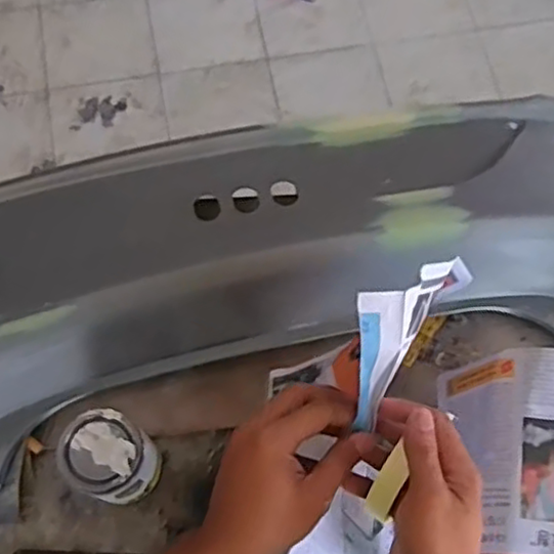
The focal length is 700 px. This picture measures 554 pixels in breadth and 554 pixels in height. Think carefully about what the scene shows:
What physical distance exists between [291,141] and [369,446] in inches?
28.03

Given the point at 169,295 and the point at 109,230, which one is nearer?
the point at 169,295

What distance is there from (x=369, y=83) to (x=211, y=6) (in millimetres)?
531

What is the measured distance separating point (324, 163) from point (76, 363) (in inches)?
18.51

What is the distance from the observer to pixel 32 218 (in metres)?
1.051

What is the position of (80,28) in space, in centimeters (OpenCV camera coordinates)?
(-56.4, -69.6, 221.6)

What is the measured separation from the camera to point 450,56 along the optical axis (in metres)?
2.200

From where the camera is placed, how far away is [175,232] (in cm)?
105.0

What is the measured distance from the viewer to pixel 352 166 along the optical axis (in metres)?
1.093

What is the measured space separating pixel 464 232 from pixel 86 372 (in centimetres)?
52.7

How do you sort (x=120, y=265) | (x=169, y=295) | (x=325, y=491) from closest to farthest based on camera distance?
(x=325, y=491) → (x=169, y=295) → (x=120, y=265)

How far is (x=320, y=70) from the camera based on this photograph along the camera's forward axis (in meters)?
2.147

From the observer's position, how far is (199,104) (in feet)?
6.780

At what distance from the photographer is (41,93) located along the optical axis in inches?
83.07

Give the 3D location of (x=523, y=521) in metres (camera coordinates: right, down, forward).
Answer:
(0.246, 0.244, 0.654)

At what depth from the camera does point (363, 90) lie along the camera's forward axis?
83.44 inches

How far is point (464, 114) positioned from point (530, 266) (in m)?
0.323

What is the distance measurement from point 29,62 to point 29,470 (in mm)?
1554

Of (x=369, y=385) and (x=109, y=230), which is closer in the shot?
(x=369, y=385)

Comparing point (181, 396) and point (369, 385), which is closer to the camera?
point (369, 385)

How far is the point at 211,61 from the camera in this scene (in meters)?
2.155

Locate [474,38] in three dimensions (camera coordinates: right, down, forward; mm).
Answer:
(599, -694, 2230)

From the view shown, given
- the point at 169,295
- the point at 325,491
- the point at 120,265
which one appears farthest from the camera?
the point at 120,265
